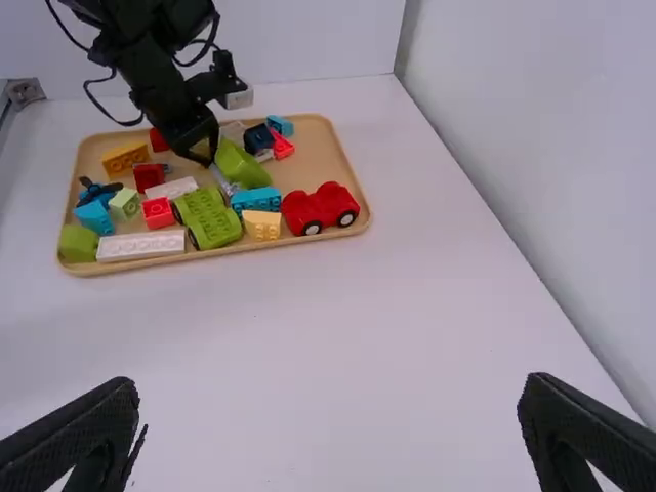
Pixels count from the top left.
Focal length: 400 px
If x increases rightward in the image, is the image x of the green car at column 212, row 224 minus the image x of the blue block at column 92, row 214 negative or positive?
positive
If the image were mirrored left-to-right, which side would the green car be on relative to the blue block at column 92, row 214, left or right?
left
